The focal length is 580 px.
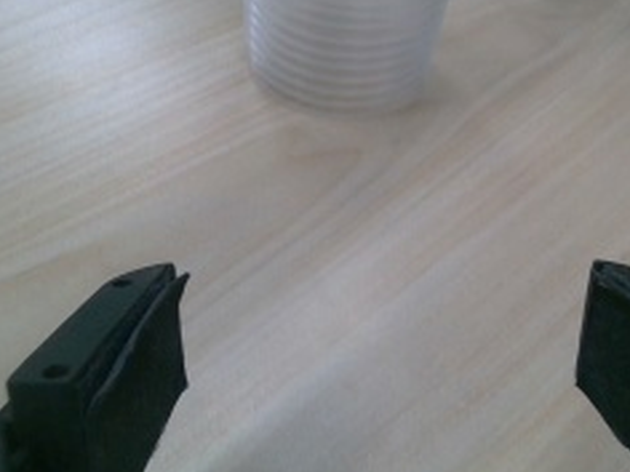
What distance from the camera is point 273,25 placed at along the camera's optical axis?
7.58 inches

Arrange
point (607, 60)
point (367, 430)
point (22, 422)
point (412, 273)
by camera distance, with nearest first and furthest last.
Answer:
point (22, 422) < point (367, 430) < point (412, 273) < point (607, 60)

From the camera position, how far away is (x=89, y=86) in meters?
0.210

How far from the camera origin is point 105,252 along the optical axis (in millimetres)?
169

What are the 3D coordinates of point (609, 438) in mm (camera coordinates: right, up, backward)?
(76, -52, -145)

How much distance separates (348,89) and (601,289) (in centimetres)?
12.8

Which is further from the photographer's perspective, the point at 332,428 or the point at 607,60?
the point at 607,60

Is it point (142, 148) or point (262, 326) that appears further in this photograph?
point (142, 148)

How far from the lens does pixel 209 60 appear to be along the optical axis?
0.224 m

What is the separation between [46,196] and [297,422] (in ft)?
0.343

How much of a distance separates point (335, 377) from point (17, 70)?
0.528ft

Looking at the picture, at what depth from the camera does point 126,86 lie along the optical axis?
0.695 feet

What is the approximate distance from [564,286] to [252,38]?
0.134 meters

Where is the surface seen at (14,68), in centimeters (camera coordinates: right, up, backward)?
(-10.9, 6.1, -21.4)

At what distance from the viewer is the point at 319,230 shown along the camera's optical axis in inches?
7.05

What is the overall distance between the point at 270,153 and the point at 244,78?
0.129 ft

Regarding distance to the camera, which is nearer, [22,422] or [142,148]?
[22,422]

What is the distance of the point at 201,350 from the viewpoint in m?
0.153

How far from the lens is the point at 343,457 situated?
138 mm

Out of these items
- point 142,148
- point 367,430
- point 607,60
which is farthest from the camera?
point 607,60

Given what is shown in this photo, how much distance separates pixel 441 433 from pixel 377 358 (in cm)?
2.5

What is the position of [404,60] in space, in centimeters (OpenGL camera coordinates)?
(3.0, 6.0, -19.9)

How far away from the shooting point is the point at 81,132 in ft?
0.647
